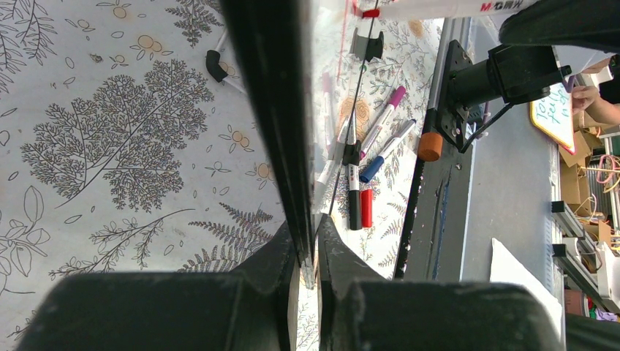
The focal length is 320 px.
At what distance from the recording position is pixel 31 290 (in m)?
0.172

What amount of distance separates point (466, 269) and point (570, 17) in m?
0.414

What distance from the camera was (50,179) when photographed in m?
0.185

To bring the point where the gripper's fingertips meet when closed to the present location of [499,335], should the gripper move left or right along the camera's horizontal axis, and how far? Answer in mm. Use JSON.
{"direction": "right", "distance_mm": 21}

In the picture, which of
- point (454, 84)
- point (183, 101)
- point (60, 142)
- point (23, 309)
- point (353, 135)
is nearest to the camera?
point (23, 309)

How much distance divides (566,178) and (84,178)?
11.991 feet

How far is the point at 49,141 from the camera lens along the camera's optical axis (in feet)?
0.614

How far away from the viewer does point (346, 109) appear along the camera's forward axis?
1.144 ft

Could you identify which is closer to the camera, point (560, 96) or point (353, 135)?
point (353, 135)

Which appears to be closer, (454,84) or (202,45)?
(202,45)

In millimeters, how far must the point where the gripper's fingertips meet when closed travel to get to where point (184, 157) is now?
132

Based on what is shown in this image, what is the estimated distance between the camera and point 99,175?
0.200m

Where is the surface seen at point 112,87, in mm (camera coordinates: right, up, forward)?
(-136, 62, 213)

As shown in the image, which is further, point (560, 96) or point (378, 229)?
point (560, 96)

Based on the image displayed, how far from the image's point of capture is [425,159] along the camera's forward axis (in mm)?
432

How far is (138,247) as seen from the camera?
207 mm

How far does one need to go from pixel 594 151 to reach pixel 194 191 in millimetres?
4135

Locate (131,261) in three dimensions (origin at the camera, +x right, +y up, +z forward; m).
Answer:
(-0.118, -0.054, 0.203)

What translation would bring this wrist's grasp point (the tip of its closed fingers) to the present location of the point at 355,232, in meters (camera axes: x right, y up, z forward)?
(0.049, -0.038, 0.184)

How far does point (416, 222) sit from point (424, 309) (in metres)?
0.392

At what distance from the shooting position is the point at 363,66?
38.5 cm

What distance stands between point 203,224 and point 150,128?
79 millimetres

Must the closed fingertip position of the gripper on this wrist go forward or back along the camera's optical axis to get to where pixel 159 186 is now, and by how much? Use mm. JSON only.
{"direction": "forward", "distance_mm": 72}

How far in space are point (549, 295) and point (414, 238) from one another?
46.5 centimetres

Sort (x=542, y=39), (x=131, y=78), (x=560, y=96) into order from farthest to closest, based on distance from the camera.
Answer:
(x=560, y=96) > (x=131, y=78) > (x=542, y=39)

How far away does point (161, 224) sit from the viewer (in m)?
0.219

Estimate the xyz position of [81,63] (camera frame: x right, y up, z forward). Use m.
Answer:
(-0.151, 0.076, 0.204)
